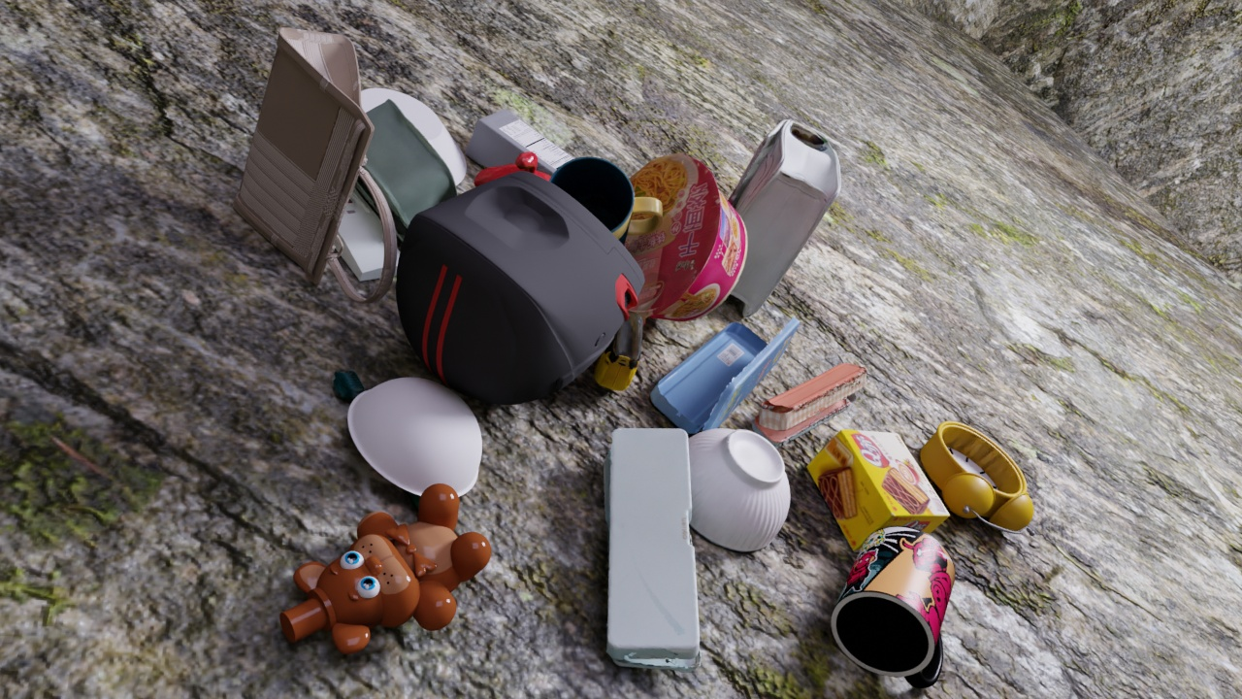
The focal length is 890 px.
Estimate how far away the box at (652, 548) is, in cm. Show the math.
Edge pixels: (651, 427), (654, 668)
Actual size ≈ 18.6 cm
Size in pixels = sqrt((654 - 651)^2 + (668 - 427)^2) = 241 px
Distance = focal length * actual size / size in pixels = 890 * 18.6 / 241 = 68.7 cm
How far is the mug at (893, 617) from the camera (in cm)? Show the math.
Edge pixels: (914, 529), (914, 687)
Actual size ≈ 13.3 cm
Size in pixels = 687 - 529 = 158 px
Distance = focal length * actual size / size in pixels = 890 * 13.3 / 158 = 74.9 cm
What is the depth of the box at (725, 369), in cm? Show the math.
Edge pixels: (793, 317), (682, 429)
Actual size ≈ 16.1 cm
Size in pixels = sqrt((793 - 682)^2 + (429 - 317)^2) = 158 px
Distance = focal length * actual size / size in pixels = 890 * 16.1 / 158 = 90.7 cm
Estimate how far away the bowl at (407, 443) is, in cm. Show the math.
Edge pixels: (349, 434), (481, 434)
Actual size ≈ 9.9 cm
Size in pixels = 481 - 349 = 132 px
Distance = focal length * actual size / size in pixels = 890 * 9.9 / 132 = 66.8 cm
